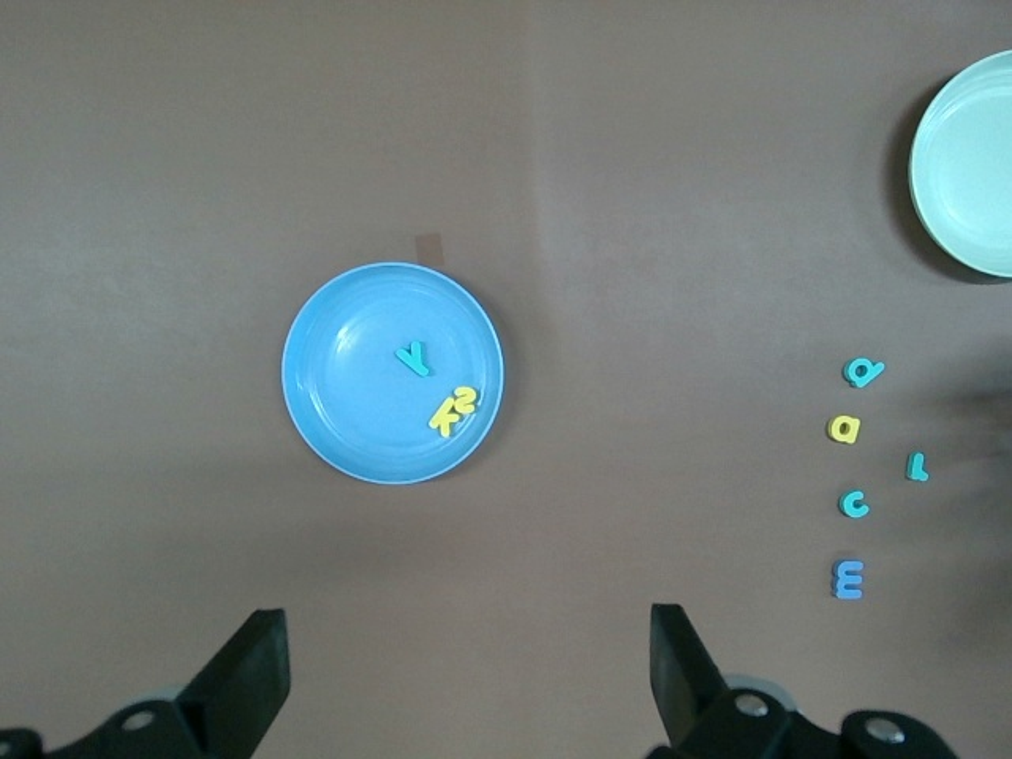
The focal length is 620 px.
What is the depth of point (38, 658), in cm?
58.7
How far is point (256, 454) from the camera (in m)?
0.574
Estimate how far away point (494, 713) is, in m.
0.591
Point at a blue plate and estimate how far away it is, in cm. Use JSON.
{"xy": [364, 402], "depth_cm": 56.7}
